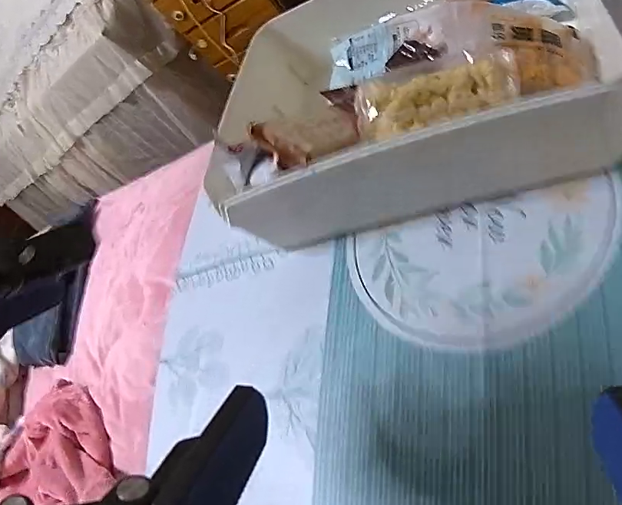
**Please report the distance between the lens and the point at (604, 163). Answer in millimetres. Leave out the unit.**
258

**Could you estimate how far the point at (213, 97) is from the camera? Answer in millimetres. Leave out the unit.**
1546

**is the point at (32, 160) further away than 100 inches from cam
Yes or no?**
no

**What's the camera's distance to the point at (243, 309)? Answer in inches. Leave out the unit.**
16.0

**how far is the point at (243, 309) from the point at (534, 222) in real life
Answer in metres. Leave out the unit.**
0.251

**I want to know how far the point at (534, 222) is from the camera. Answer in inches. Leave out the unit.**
11.1

